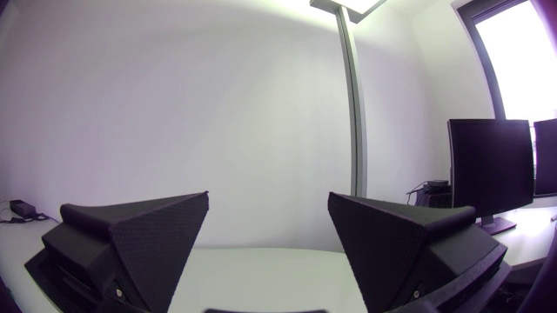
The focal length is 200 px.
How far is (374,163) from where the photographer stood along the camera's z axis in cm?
105.1

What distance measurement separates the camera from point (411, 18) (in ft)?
4.884

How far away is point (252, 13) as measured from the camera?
0.912 metres

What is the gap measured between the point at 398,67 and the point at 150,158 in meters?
1.720

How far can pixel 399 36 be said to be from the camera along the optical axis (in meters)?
1.321

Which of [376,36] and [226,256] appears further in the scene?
[376,36]

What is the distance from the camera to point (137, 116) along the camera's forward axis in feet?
2.328

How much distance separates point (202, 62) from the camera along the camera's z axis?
2.668 ft

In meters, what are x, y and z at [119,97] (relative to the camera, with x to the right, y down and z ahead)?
(-0.686, -0.220, 0.686)

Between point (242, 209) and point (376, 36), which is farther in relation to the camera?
point (376, 36)

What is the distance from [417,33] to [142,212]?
8.258 ft

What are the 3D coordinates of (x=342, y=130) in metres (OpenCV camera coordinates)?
(0.370, -0.081, 0.983)

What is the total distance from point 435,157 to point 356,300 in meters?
1.531

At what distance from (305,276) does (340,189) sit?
1.723 ft

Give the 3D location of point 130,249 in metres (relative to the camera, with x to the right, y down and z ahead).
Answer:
(-0.044, 0.032, 0.044)

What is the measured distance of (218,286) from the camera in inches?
17.71

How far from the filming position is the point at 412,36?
1412mm

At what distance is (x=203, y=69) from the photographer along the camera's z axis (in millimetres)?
813

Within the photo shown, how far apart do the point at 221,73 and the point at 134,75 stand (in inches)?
16.72

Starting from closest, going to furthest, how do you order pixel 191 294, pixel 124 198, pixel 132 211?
pixel 132 211 < pixel 191 294 < pixel 124 198

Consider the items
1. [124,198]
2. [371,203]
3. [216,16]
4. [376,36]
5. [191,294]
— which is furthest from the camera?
[376,36]

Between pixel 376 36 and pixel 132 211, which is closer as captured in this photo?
pixel 132 211
